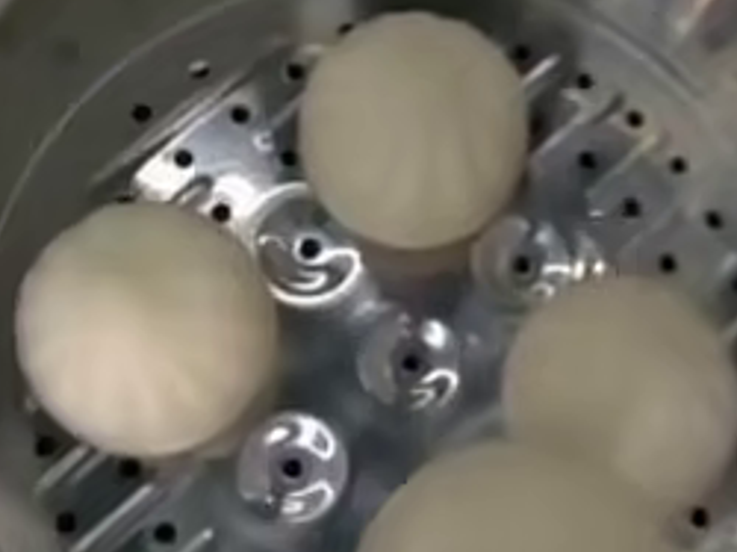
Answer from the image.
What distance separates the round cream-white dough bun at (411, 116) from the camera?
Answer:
Approximately 29 centimetres
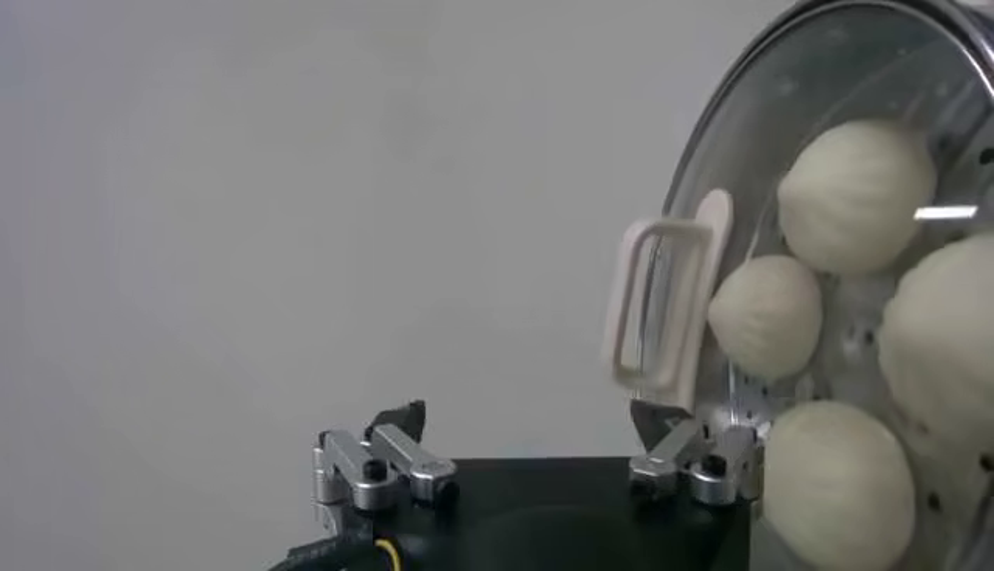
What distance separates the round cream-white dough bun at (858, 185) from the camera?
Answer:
Approximately 24 centimetres
